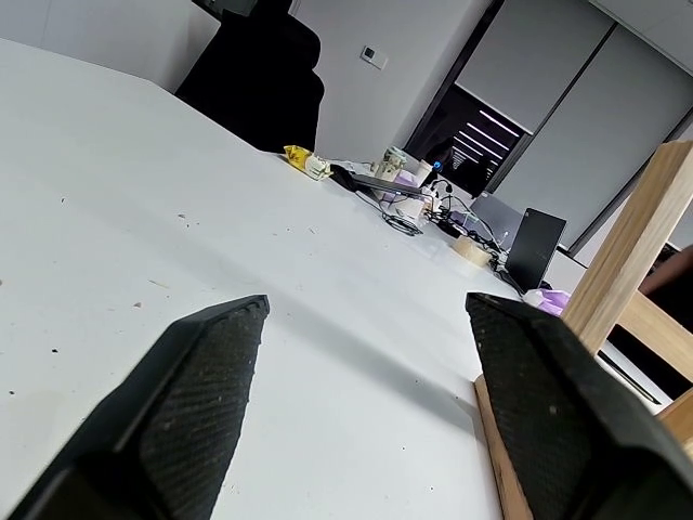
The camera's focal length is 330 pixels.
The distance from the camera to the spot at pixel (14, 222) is 177 mm.
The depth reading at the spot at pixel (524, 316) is 72 mm.
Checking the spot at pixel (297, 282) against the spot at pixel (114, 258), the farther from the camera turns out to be the spot at pixel (297, 282).
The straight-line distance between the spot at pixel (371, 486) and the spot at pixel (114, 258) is 194 mm.
